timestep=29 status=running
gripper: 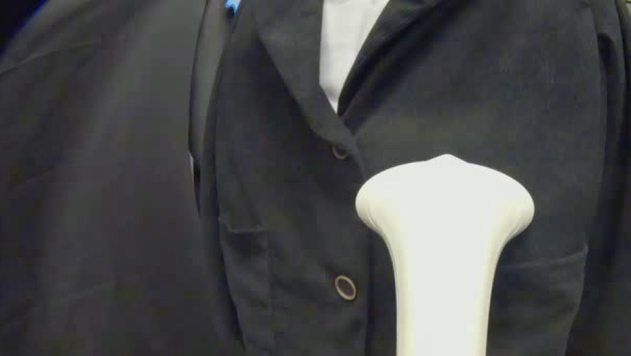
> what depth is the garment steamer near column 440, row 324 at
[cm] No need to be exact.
10 centimeters
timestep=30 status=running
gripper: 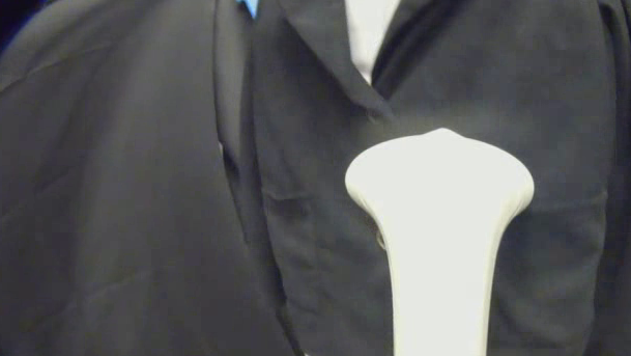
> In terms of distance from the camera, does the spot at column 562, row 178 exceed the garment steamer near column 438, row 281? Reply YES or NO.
YES
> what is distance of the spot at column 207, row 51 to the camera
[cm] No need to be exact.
93 centimeters
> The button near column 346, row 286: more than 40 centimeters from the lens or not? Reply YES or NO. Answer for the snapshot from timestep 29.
NO
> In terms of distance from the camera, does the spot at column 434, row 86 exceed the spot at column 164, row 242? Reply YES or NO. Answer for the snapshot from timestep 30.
NO
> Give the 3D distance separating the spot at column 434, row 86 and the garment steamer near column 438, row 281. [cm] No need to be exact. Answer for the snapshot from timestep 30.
19 centimeters
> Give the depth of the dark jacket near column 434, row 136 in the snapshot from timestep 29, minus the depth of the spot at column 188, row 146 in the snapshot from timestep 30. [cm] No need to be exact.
-70 centimeters
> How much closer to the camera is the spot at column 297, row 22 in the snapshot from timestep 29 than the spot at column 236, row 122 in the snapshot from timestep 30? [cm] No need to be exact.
67 centimeters
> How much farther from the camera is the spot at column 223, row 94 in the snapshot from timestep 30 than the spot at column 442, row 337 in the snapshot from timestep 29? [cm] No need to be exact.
86 centimeters
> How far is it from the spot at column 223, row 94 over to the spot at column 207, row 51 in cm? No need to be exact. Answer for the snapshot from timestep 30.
19 centimeters
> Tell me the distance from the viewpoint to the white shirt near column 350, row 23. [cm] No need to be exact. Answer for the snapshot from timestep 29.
27 centimeters
